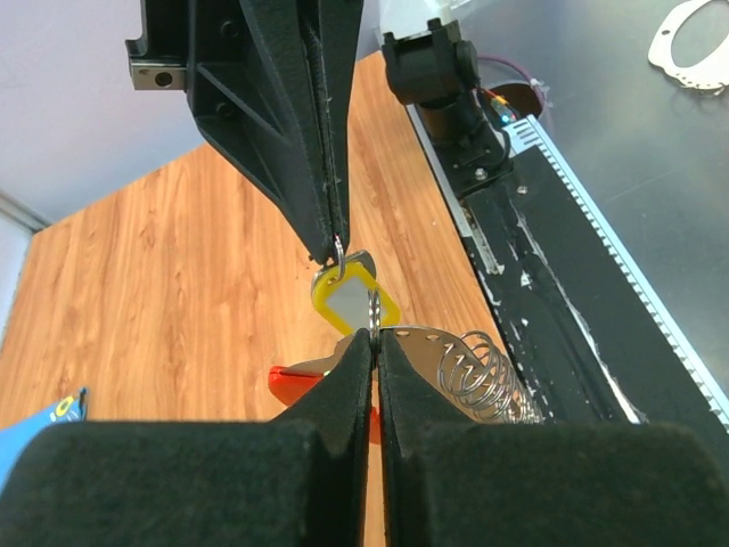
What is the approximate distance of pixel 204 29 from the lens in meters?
0.158

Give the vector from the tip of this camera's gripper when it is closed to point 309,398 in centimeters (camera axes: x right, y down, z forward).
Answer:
(-1.4, 0.4, -5.5)

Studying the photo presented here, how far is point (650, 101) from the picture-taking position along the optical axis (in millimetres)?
506

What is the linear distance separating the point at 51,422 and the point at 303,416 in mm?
667

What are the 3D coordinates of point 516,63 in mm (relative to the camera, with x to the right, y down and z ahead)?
(193, -267, 619)

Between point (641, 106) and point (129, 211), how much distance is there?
748 mm

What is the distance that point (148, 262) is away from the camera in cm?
72.1

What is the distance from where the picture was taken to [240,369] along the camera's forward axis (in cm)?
54.9

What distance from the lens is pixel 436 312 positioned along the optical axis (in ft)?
1.587

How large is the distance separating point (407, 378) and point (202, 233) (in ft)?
2.139

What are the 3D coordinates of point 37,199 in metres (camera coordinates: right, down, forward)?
(-0.606, -0.136, 0.919)

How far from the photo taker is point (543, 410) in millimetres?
396

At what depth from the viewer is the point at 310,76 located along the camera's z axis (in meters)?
0.143

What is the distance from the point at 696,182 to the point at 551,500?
0.512 m

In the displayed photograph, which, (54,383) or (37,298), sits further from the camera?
(37,298)

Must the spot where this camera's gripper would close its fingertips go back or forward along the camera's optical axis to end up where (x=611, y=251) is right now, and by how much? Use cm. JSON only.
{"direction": "forward", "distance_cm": 29.1}

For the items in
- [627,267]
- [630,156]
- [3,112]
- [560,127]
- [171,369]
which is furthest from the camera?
[3,112]

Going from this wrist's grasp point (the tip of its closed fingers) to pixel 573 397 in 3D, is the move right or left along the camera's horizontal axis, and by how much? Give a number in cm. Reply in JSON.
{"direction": "right", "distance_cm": 16.6}

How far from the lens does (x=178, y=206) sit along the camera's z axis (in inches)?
30.09

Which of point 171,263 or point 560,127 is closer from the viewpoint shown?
point 560,127

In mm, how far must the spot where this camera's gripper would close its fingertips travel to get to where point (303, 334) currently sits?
398

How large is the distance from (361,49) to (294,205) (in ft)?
2.429

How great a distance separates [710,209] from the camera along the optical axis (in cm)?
42.2

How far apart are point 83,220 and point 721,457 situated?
93.3cm

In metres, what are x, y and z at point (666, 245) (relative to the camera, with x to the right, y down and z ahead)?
(0.265, -0.025, 0.421)

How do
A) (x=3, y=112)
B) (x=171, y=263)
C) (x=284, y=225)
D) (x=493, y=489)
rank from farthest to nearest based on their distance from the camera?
(x=3, y=112), (x=171, y=263), (x=284, y=225), (x=493, y=489)

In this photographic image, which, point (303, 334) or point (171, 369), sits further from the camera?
point (171, 369)
